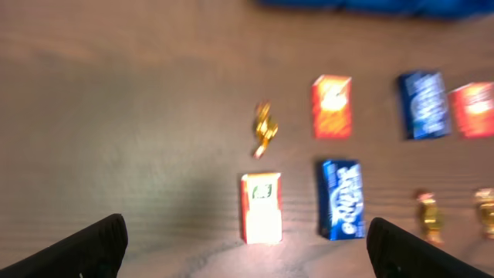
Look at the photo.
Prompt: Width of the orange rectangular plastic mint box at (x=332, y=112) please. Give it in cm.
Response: Probably around 4.4 cm.

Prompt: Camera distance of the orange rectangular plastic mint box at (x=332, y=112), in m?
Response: Looks like 0.277 m.

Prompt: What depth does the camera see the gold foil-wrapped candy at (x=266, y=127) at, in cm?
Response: The gold foil-wrapped candy at (x=266, y=127) sits about 26.3 cm away.

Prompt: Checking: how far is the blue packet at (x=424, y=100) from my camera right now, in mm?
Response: Close to 279 mm.

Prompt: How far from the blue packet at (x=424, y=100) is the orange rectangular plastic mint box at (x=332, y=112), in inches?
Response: Straight line: 4.2 in.

